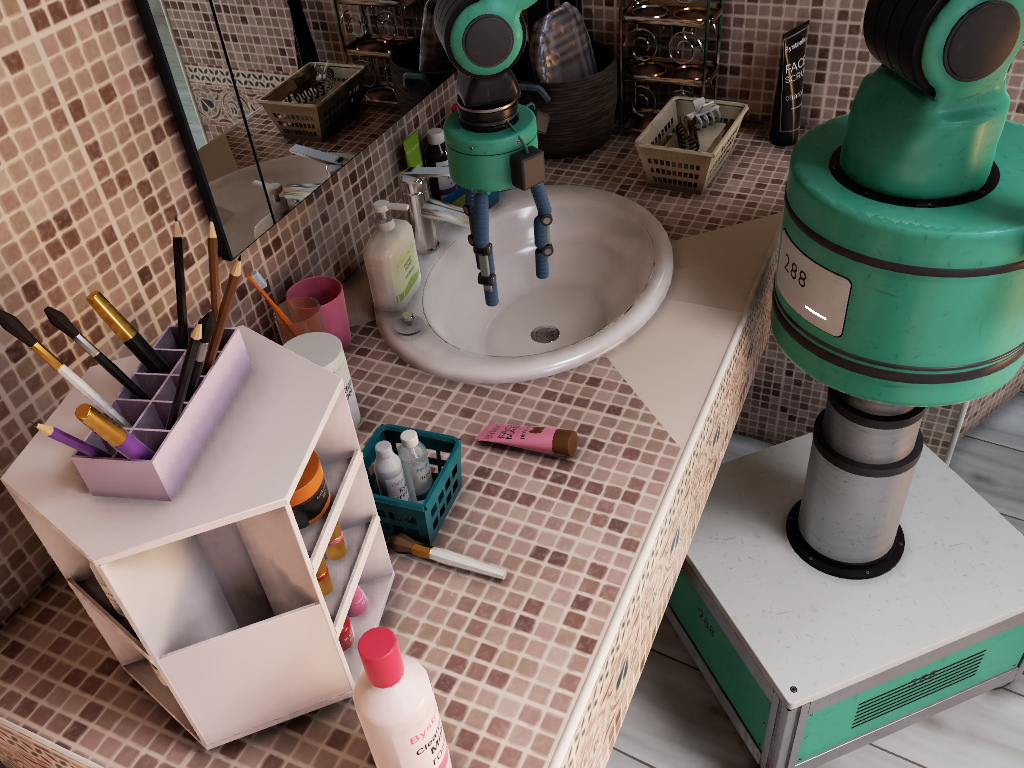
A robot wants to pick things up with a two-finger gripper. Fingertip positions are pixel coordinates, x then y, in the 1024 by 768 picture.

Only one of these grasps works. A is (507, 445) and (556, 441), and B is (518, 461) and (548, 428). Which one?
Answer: B

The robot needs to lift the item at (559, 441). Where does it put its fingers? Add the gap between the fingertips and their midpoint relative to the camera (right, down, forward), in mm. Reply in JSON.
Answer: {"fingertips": [[497, 459], [540, 424]], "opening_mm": 79, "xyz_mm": [10, 71, 1107]}

